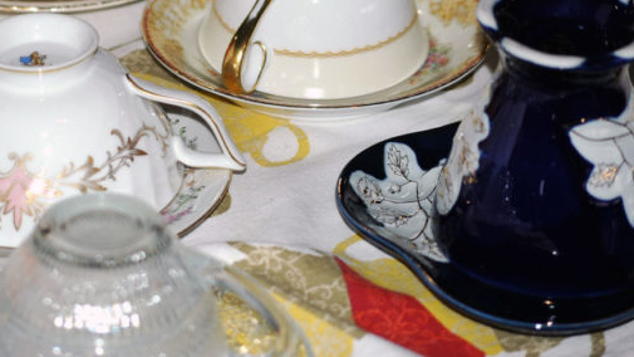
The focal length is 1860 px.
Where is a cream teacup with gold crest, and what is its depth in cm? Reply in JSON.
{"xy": [314, 5], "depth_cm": 73.3}
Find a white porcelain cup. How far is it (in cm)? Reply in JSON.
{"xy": [48, 132], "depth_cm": 64.9}
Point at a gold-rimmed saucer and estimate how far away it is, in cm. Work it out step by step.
Position in the image: (431, 78)
Opposite edges: (145, 38), (486, 45)
Apparent size = √((486 - 145)² + (45 - 38)²) = 341 px
Real size ≈ 14.3 cm
Distance from the camera = focal length × real size / apparent size = 1860 × 14.3 / 341 = 78.0 cm
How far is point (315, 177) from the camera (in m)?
0.712
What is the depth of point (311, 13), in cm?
73.4
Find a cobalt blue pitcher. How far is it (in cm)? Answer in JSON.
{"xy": [559, 150], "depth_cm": 61.9}
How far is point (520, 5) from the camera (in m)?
0.641
